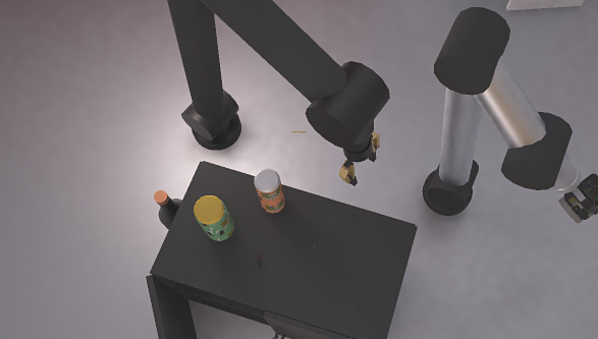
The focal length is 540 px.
How much farther off is pixel (172, 284) than the jar at pixel (214, 218)?
[A] 0.21 m
[B] 0.31 m
-> [A] 0.21 m
Depth of the can at pixel (269, 190) from the viewer?
[A] 1.09 m
[B] 1.63 m
-> [A] 1.09 m
ok so pixel (265, 272) and pixel (410, 115), which one is further away from the camera in this shot
[A] pixel (410, 115)
[B] pixel (265, 272)
-> [A] pixel (410, 115)
Of pixel (506, 0) and pixel (212, 185), which is a longer way from the camera?
[A] pixel (506, 0)
[B] pixel (212, 185)
-> [A] pixel (506, 0)
Check: pixel (237, 120) nearer than 2.2 m to camera?
[A] No
[B] Yes
-> [B] Yes
Guess how far pixel (439, 24) is from the lens.
[A] 1.78 m
[B] 0.92 m
-> [A] 1.78 m
What's the straight distance from the jar at pixel (214, 218) over to the can at pixel (269, 190)?
[A] 0.20 m
[B] 0.12 m
-> [B] 0.12 m
What distance separates pixel (410, 115) from pixel (172, 284)?
[A] 0.52 m
[B] 0.32 m
[C] 0.20 m
[D] 0.86 m
-> [D] 0.86 m
